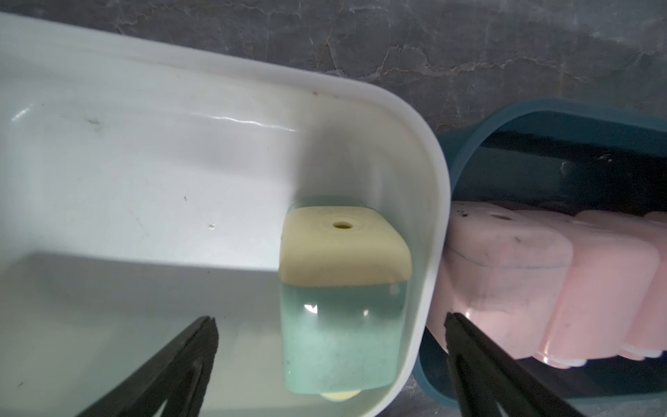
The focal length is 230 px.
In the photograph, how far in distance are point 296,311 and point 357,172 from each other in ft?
0.33

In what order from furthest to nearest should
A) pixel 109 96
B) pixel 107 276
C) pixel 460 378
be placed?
pixel 107 276 → pixel 109 96 → pixel 460 378

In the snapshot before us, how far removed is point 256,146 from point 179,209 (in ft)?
0.21

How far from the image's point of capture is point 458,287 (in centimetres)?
10.6

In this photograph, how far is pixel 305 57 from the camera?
148 millimetres

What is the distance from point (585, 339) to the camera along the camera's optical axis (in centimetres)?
12.5

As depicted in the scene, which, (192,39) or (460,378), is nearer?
(460,378)

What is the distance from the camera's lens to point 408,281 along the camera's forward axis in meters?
0.09

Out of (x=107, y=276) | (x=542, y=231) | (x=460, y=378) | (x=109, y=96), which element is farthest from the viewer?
(x=107, y=276)

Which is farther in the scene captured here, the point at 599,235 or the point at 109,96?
the point at 109,96

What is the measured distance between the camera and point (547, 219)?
0.14 meters

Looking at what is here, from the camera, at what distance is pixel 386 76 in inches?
6.19

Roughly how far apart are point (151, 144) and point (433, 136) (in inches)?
6.25

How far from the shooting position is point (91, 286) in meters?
0.15

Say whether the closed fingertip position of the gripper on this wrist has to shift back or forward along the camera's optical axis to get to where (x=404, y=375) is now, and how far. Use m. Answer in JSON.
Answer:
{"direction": "forward", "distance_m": 0.022}

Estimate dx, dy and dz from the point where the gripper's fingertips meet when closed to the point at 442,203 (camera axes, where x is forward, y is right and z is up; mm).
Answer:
(7, 49, 50)

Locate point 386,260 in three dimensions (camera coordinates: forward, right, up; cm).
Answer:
(8.9, 2.2, -2.1)

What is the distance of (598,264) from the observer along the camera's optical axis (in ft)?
0.38

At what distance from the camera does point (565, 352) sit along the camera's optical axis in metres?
0.12

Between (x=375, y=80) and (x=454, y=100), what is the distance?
61 millimetres

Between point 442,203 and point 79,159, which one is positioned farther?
point 79,159

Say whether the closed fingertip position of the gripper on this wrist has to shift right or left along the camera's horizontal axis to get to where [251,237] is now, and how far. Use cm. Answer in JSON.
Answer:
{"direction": "left", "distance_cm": 5.5}

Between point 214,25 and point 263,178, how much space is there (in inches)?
3.45

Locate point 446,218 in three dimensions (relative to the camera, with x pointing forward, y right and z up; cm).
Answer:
(10.4, 5.3, -0.7)

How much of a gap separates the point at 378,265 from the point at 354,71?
122mm

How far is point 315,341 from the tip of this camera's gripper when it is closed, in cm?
0.6

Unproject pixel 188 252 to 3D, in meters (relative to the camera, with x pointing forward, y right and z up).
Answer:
(0.159, -0.095, -0.032)
